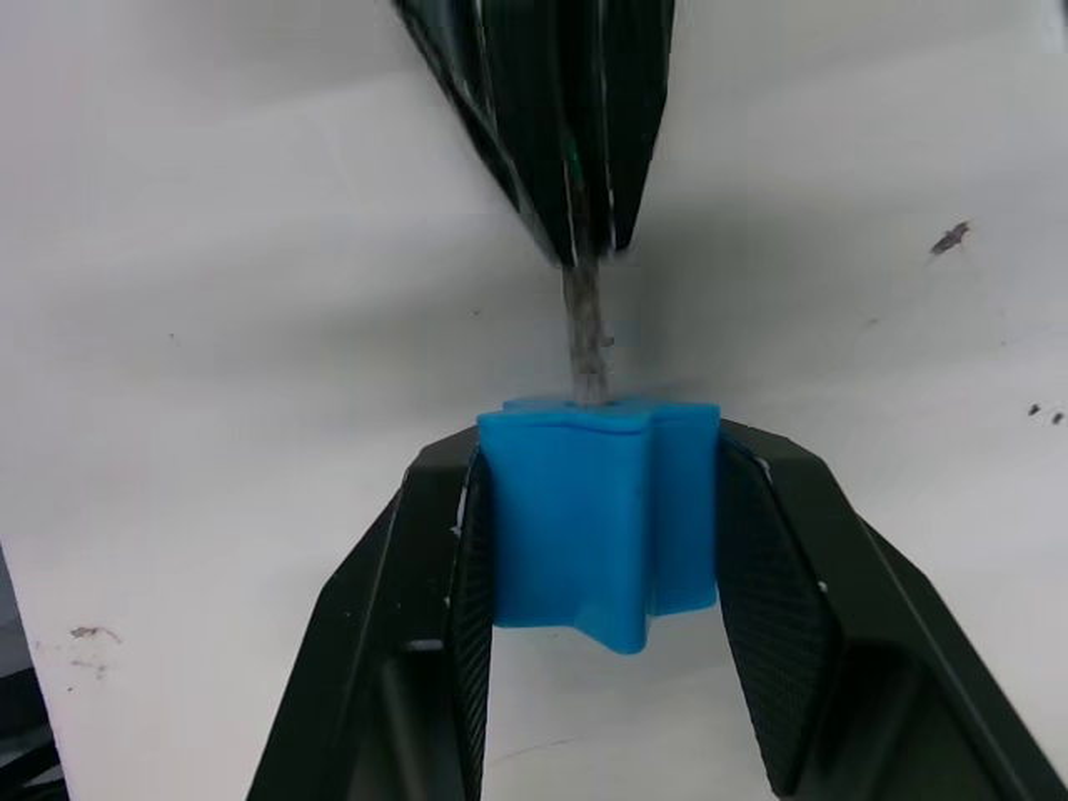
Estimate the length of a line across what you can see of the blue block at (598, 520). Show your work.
True size ≈ 2.8 cm
Opposite edges: (596, 639), (600, 407)
Size in the image = √((600 - 596)² + (639 - 407)²) = 232 px
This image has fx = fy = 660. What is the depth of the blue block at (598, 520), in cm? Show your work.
Depth = focal length · true size / size in the image = 660 · 2.8 / 232 = 8.0 cm
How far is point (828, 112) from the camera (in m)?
0.108
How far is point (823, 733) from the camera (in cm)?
6.2
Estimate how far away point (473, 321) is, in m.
0.108
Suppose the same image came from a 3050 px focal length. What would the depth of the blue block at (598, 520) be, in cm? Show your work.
Depth = focal length · true size / size in the image = 3050 · 2.8 / 232 = 36.8 cm
